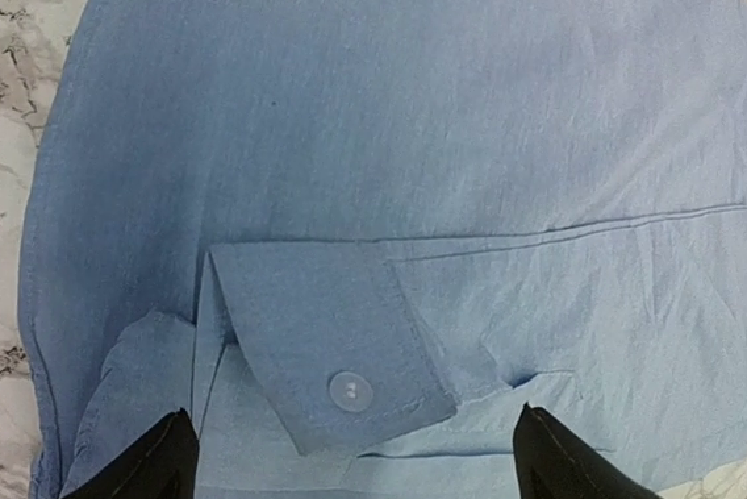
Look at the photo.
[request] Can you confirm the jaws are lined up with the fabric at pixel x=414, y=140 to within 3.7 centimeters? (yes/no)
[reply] No.
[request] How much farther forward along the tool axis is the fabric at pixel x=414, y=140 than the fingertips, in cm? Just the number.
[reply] 9.2
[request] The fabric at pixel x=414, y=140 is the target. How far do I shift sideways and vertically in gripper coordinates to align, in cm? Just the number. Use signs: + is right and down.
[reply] (2.2, -4.4)
